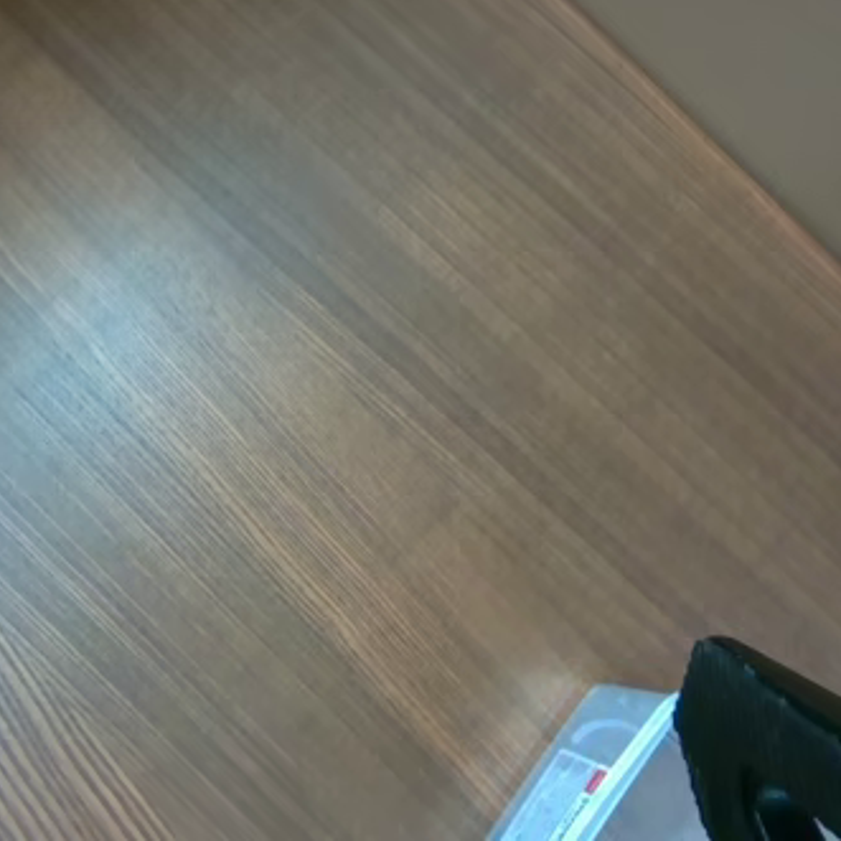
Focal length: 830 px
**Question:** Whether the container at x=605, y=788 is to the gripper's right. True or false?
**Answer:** true

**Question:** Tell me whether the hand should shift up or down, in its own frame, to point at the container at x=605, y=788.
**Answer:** down

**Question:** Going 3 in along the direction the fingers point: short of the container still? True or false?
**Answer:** true

